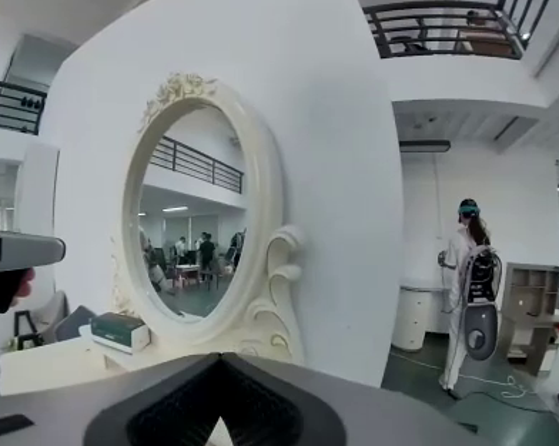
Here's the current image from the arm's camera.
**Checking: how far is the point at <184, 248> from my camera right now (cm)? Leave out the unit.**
50.4

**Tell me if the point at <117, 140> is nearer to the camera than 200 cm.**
yes

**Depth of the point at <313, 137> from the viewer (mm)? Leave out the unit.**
389

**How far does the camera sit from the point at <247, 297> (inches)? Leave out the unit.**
14.6

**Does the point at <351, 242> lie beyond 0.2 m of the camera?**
yes

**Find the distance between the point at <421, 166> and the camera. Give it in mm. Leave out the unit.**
2426

